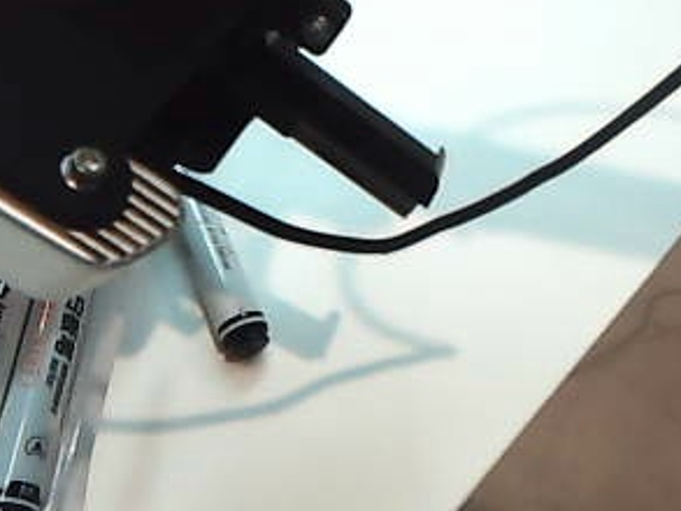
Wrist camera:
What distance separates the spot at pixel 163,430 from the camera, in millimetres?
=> 334 millimetres
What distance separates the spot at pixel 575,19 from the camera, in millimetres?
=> 480 millimetres
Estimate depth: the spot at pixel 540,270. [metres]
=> 0.396 metres
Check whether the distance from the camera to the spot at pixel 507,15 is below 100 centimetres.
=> yes
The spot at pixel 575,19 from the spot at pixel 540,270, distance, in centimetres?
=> 14.7 centimetres
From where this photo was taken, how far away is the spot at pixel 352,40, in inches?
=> 17.4 inches
